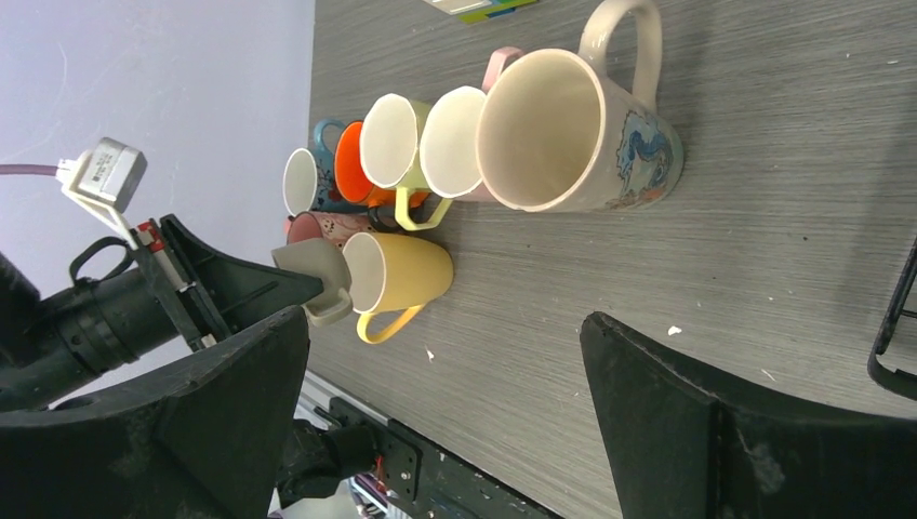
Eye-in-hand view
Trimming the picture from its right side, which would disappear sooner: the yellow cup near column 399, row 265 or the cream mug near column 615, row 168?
The cream mug.
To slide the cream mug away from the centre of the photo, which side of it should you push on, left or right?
Left.
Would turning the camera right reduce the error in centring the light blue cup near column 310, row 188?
No.
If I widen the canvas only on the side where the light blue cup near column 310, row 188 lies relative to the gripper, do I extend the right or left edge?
Left.
